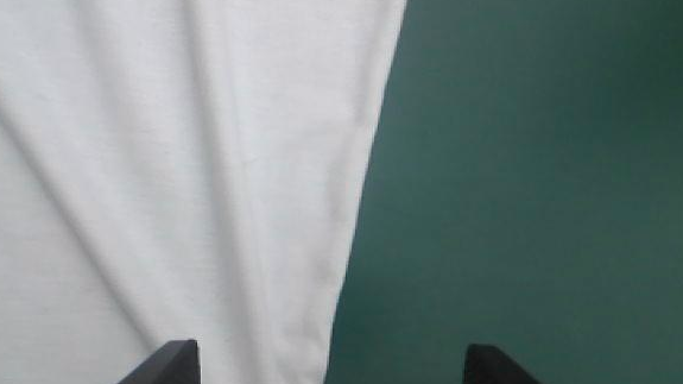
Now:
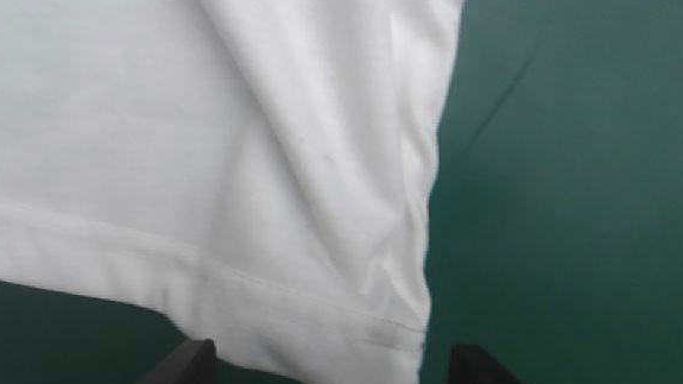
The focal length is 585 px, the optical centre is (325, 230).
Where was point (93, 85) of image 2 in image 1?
out of view
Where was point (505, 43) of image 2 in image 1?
out of view
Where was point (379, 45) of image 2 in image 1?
out of view
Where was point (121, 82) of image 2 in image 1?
out of view
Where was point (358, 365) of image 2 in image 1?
out of view
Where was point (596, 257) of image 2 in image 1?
out of view
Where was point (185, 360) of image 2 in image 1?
on the gripper
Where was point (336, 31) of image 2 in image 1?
out of view
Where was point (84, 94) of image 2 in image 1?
out of view
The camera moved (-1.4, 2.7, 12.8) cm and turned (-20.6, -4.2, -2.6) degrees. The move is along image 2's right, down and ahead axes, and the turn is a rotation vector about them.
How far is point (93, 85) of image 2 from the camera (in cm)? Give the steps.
Match in image 1: out of view, so can't triangulate
Estimated depth ≈ 14.5 cm
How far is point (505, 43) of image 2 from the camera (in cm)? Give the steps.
Match in image 1: out of view, so can't triangulate
Estimated depth ≈ 14.1 cm
